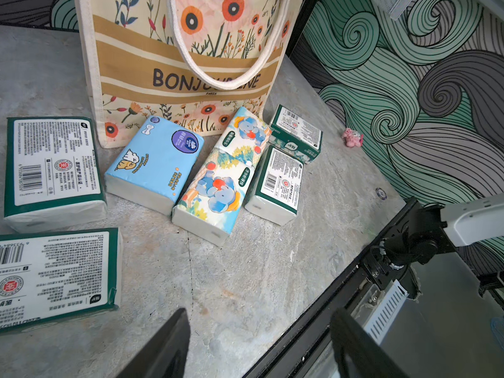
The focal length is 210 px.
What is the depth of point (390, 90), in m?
0.703
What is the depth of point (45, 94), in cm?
36.5
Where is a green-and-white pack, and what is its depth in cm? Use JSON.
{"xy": [37, 281], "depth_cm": 21.0}
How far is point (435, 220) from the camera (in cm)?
40.7
